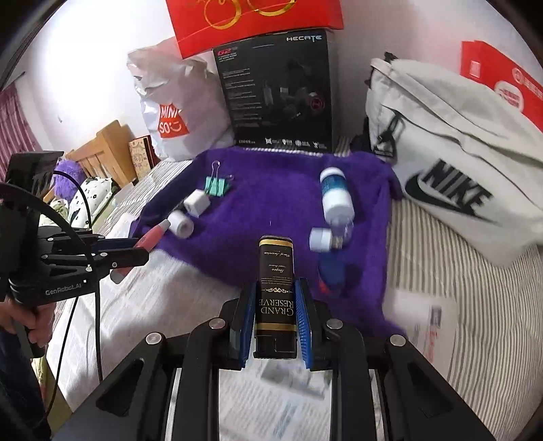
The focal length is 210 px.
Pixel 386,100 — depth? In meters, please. Roughly 0.203 meters.
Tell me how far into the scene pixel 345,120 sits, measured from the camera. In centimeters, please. Around 38.6 centimeters.
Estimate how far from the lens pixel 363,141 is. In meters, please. I'd say 0.347 meters.
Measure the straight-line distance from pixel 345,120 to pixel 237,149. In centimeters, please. Straight line: 24.0 centimeters.
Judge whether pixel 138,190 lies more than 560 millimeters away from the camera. no
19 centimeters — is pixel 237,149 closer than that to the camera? no
